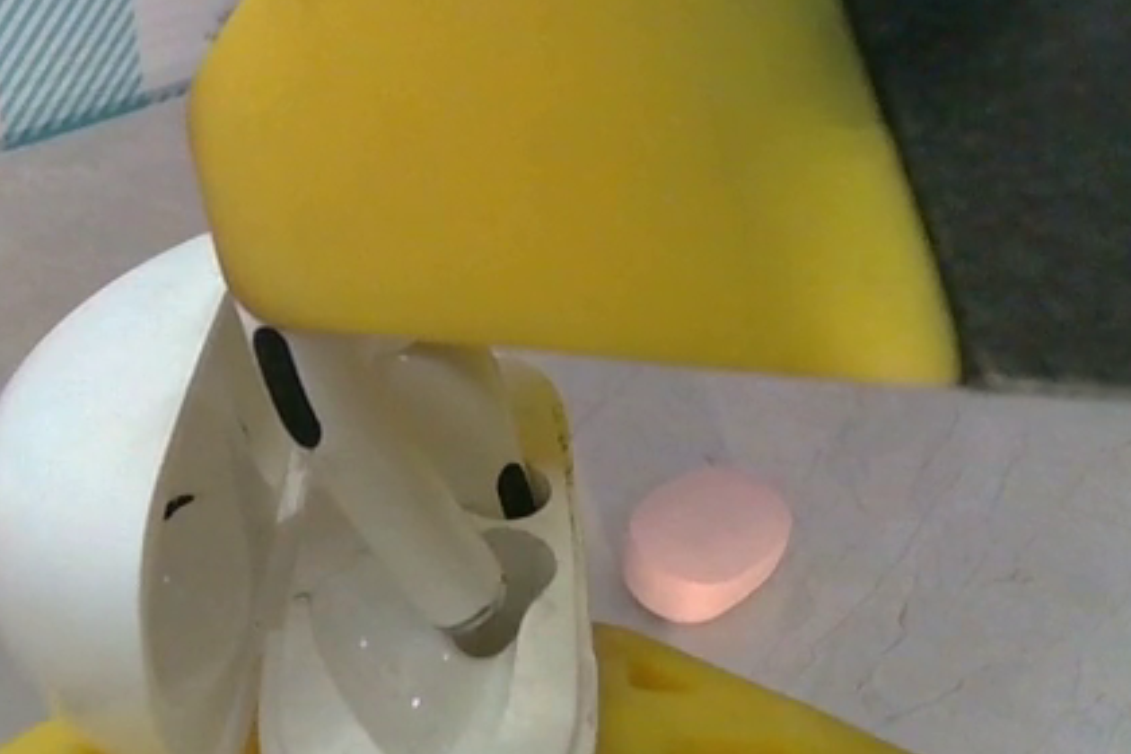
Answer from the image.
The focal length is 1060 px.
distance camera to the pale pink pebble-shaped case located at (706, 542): 33 cm
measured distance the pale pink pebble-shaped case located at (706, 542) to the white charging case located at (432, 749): 29 cm
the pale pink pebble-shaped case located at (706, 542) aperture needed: 6 cm
